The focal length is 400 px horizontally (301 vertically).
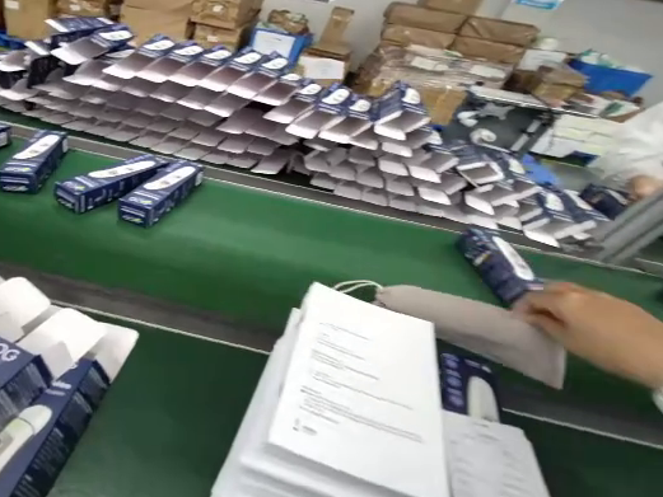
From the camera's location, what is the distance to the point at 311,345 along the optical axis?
12.01 inches

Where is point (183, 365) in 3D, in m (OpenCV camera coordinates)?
(-0.149, 0.151, 0.422)

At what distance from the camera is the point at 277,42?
8.400 ft

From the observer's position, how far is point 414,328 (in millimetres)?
358

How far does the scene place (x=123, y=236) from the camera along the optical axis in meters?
0.49

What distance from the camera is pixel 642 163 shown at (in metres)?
1.06

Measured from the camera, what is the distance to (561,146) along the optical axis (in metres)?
4.63

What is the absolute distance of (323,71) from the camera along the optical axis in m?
3.13

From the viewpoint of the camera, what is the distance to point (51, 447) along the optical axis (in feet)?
0.92

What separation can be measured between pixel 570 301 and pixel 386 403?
0.611ft

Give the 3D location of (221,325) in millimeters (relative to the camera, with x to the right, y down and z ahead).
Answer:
(-118, 105, 443)

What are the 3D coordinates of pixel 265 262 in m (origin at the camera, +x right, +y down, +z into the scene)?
(-0.085, 0.023, 0.519)

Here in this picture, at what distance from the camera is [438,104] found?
376.1 centimetres
